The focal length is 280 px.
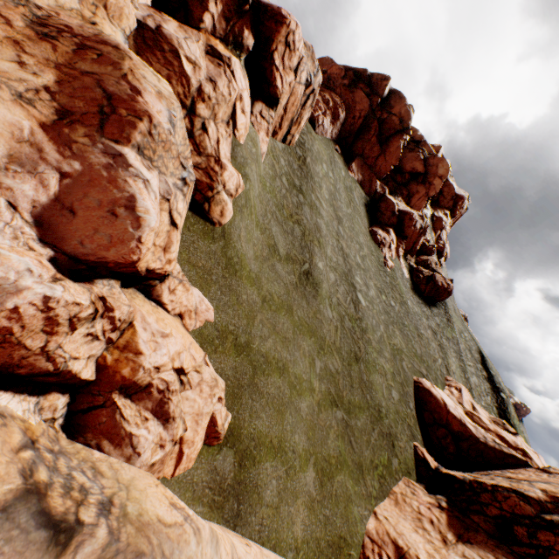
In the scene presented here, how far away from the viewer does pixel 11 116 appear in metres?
5.48

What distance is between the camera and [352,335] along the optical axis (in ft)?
73.4

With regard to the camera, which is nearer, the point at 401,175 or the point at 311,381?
the point at 311,381

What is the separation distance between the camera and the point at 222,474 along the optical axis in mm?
10180

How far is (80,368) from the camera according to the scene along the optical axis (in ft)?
21.0

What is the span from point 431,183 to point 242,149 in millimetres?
44905

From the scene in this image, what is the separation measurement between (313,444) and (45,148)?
16.1 m

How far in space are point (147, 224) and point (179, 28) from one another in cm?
1081

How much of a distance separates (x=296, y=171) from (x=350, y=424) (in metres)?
19.1

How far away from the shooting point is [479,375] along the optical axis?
54.5m

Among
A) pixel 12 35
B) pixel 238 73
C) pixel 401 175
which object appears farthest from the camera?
pixel 401 175

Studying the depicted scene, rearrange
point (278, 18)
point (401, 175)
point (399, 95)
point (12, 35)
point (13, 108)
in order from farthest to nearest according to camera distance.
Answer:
point (401, 175)
point (399, 95)
point (278, 18)
point (12, 35)
point (13, 108)

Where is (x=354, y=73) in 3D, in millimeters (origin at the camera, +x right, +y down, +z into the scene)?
(9861, -27161, 36906)

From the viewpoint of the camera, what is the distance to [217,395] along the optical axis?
10422 mm

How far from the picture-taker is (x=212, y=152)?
12.6m

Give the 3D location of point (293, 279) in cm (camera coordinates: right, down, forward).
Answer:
(93, -3, 1808)

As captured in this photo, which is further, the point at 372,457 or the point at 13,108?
the point at 372,457

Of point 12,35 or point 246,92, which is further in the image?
point 246,92

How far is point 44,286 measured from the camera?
5.04m

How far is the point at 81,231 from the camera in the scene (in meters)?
5.85

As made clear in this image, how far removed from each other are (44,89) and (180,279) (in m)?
5.67

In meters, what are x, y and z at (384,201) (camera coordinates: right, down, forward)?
(15.03, -11.16, 39.91)

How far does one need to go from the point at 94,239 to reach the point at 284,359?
1116cm
